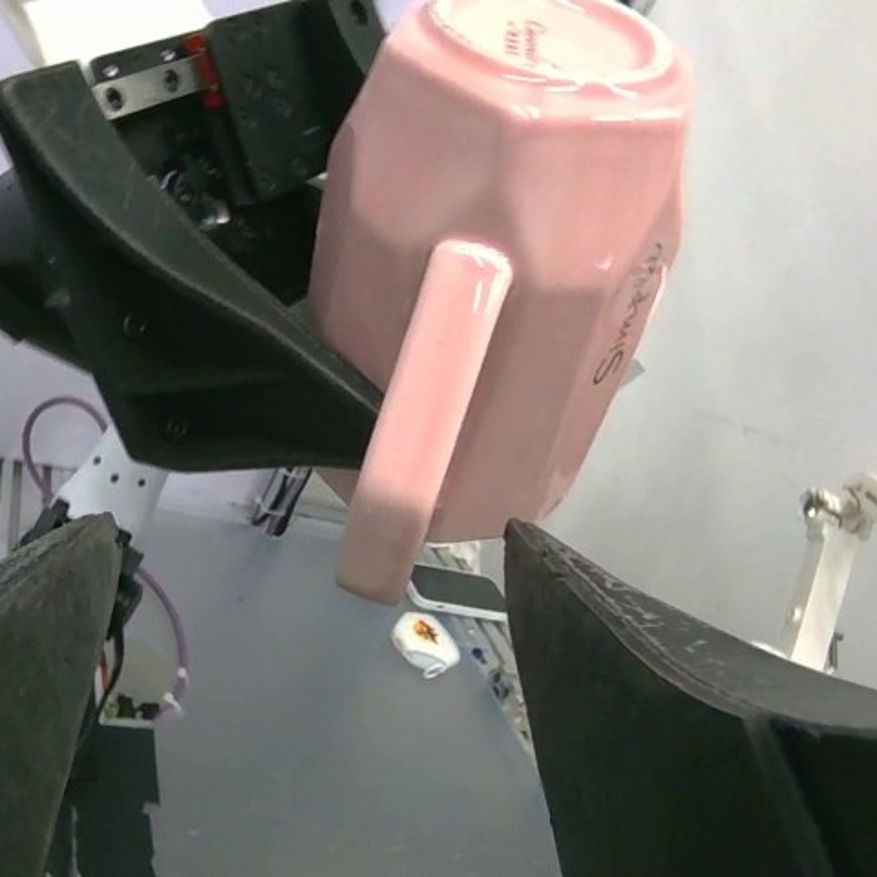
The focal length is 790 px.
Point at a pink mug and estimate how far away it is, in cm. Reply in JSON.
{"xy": [499, 211], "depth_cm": 13.9}
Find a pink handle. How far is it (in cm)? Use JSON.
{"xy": [468, 278], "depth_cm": 14.1}
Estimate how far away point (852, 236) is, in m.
1.310
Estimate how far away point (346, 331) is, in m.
0.177
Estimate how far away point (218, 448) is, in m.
0.203
